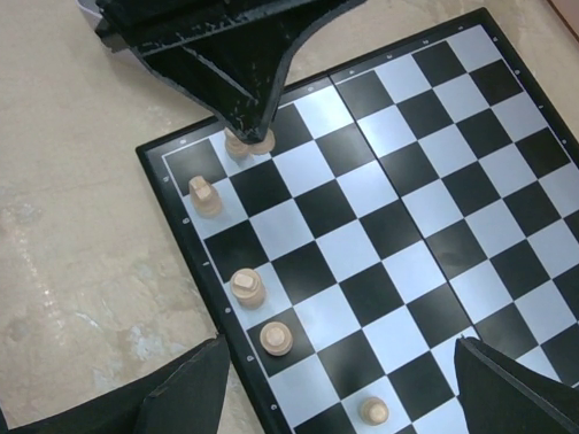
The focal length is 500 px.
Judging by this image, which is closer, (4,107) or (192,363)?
(192,363)

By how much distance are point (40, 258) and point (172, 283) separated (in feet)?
0.28

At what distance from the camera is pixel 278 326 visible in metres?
0.30

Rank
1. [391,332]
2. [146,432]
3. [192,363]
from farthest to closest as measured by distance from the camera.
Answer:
1. [391,332]
2. [192,363]
3. [146,432]

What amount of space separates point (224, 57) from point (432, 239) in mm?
183

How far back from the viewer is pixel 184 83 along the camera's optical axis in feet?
0.74

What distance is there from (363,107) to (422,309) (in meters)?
0.15

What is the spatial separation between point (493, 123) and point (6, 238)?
339mm

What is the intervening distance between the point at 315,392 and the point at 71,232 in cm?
19.0

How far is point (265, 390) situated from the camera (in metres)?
0.30

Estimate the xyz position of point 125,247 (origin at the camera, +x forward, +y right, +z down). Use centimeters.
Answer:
(34.1, -10.6, 2.0)

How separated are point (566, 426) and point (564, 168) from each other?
0.32 meters

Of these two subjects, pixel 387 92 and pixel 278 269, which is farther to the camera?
pixel 387 92

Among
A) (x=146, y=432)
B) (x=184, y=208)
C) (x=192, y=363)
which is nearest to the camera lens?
(x=146, y=432)

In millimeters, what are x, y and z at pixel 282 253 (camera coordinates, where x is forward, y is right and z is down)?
(322, -4, 23)

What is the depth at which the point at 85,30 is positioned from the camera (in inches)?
15.34

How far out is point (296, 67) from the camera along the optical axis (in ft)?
1.25

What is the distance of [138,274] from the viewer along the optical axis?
33.6cm

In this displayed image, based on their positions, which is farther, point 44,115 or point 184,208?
point 44,115

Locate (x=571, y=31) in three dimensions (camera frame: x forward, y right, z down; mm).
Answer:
(387, 233, -154)

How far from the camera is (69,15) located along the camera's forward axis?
39.3 cm

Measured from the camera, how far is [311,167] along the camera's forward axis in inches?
13.34

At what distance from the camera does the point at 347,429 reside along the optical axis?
0.953ft
